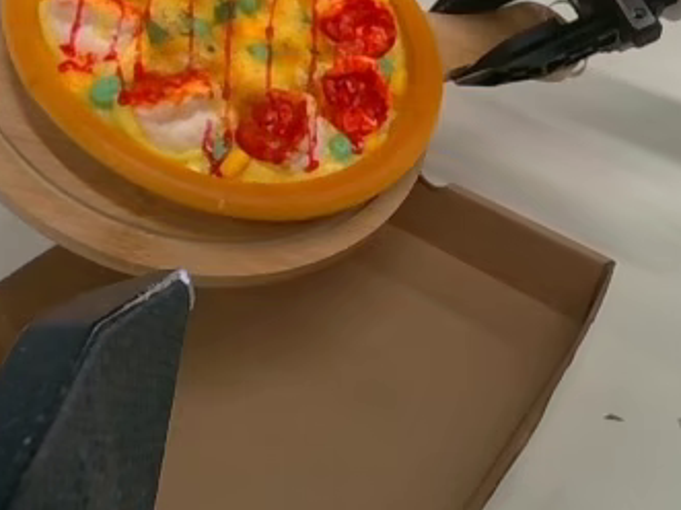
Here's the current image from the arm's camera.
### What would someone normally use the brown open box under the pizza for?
It is normally used for carrying or delivering a pizza.

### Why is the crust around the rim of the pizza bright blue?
The crust around the rim isn't blue; it's orange.

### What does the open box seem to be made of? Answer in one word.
Cardboard

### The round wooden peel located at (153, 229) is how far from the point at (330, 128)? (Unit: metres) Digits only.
0.073

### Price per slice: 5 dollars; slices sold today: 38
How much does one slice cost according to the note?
5 dollars

